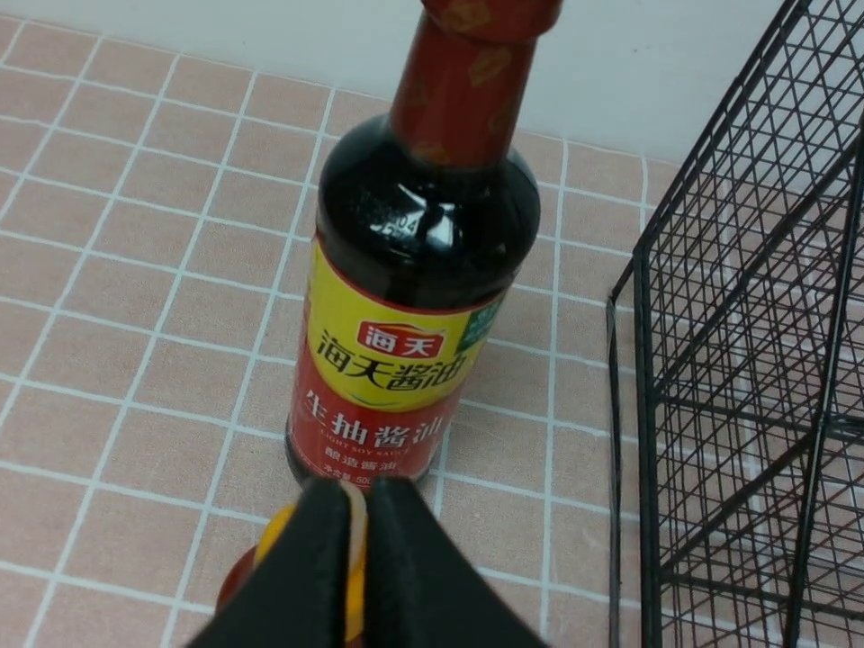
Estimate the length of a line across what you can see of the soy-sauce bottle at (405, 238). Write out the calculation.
Physical span ≈ 5.8 cm
Edge pixels: (315, 227), (527, 255)
Apparent span = √((527 - 315)² + (255 - 227)²) = 214 px
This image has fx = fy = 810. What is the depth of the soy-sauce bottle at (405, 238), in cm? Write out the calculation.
Distance from the camera = focal length × physical span / apparent span = 810 × 5.8 / 214 = 22.0 cm
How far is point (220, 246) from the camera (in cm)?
41.5
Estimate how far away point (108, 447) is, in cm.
34.4
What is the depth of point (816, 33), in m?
0.42
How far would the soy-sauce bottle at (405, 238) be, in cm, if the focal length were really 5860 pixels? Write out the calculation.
Distance from the camera = focal length × physical span / apparent span = 5860 × 5.8 / 214 = 158.8 cm
